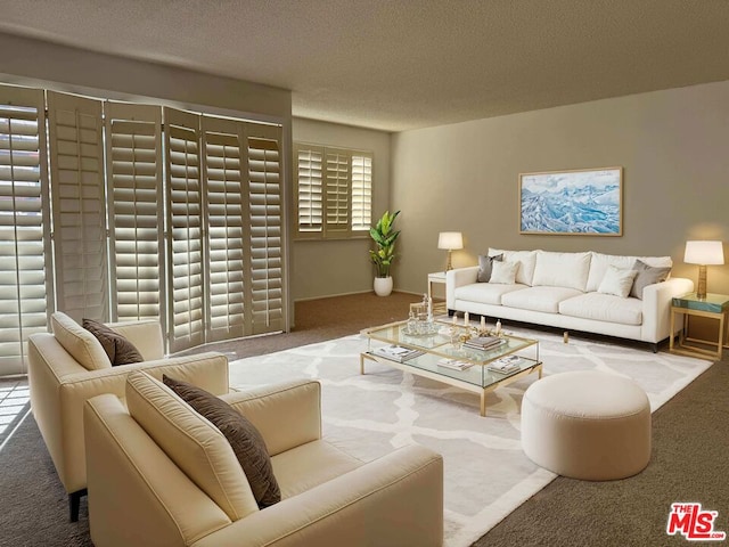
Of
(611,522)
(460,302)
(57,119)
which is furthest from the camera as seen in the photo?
(460,302)

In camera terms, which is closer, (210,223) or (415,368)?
(415,368)

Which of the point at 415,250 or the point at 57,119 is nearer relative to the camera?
the point at 57,119

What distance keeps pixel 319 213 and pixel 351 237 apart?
725 millimetres

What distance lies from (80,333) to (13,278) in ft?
6.65

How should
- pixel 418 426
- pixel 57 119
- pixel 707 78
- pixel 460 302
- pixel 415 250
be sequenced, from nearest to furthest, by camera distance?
pixel 418 426
pixel 57 119
pixel 707 78
pixel 460 302
pixel 415 250

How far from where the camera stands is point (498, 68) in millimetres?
4840

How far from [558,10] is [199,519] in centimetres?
358

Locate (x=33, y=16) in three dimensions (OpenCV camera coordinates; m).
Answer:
(-2.23, -1.73, 3.61)

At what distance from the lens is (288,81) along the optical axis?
536 cm

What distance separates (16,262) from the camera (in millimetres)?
4168

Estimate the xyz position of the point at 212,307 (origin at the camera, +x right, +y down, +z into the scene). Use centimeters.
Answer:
(-151, 33, 532)

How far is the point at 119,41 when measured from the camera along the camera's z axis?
4137mm

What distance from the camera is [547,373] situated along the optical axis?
174 inches

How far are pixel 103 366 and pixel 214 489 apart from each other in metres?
1.46

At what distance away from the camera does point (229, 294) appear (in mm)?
5406

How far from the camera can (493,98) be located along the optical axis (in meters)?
6.05

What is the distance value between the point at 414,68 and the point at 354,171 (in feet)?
11.7

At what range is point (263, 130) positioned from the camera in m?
5.49

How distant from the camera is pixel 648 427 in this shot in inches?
109

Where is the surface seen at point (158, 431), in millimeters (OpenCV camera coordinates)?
(-609, 467, 1585)

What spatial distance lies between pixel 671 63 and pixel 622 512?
3.96m
